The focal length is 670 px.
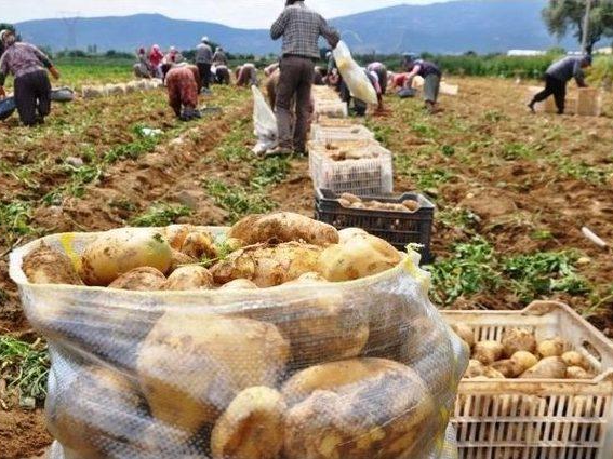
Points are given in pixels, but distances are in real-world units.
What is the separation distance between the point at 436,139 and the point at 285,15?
436cm

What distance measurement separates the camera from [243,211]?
21.4ft

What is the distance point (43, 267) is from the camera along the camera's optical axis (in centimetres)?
208

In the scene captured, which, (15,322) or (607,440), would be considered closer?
(607,440)

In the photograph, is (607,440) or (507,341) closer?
(607,440)

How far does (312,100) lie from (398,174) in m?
4.67

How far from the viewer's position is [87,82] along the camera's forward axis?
2661 centimetres

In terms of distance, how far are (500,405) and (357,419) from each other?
46.7 inches

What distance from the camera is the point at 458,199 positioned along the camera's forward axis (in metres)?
7.32

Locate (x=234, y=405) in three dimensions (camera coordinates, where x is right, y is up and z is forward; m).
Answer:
(-0.18, -0.44, 1.66)

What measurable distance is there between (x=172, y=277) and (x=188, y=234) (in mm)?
486

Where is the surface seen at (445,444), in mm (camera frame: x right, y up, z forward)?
(482, -744, 2296)

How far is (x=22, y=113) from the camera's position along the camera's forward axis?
472 inches

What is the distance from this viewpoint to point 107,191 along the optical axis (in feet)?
22.0

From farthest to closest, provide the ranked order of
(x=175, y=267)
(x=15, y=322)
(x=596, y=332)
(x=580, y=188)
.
(x=580, y=188) > (x=15, y=322) > (x=596, y=332) > (x=175, y=267)

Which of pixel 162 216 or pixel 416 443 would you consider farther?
pixel 162 216

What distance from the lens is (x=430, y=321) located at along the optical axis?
203 cm

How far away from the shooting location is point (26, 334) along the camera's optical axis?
146 inches

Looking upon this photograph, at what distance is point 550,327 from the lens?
3.44 m

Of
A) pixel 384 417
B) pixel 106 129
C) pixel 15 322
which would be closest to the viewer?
pixel 384 417

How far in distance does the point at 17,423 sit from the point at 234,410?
1.76m

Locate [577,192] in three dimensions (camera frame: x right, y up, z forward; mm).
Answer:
(3092, 419, 7543)

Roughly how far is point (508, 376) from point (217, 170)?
638cm
